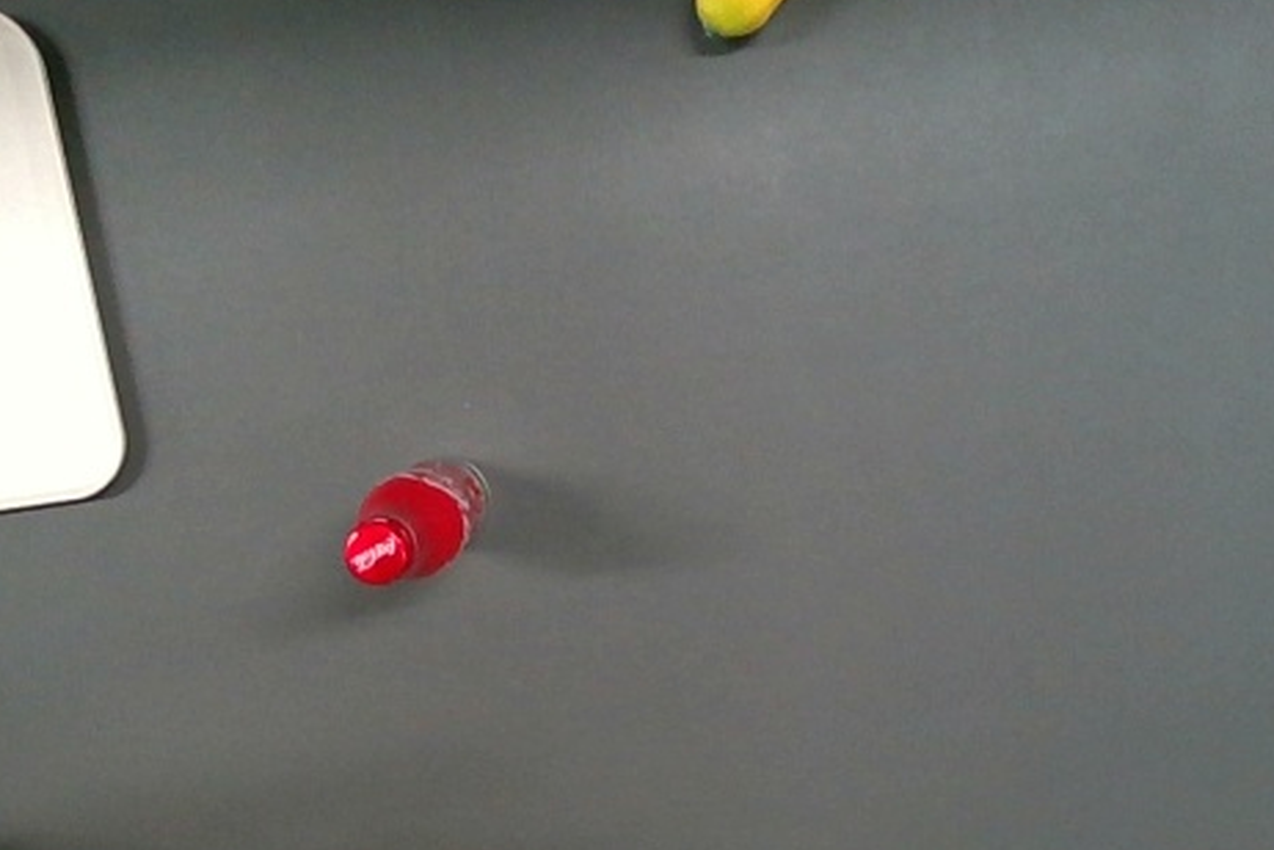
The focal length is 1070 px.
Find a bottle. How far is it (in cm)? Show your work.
Location: (417, 520)
Edge pixels: (392, 477), (439, 571)
Apparent span = sqrt((439 - 392)^2 + (571 - 477)^2) = 105 px
Real span: about 4.9 cm
Depth = focal length * real span / apparent span = 1070 * 4.9 / 105 = 49.9 cm
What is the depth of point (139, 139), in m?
0.58
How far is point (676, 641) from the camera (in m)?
0.64
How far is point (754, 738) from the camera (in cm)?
64.8
